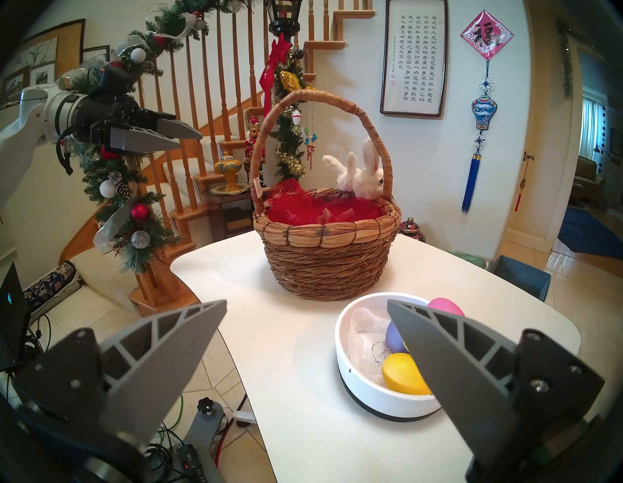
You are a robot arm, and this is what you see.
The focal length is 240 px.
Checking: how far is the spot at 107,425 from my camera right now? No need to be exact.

about 4 centimeters

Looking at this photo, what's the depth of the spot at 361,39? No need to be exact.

about 123 centimeters

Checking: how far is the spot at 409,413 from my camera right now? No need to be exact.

about 18 centimeters

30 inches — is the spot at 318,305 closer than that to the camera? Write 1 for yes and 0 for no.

1

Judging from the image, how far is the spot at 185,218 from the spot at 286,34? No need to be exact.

about 117 centimeters

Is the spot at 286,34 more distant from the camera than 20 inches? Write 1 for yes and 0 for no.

1

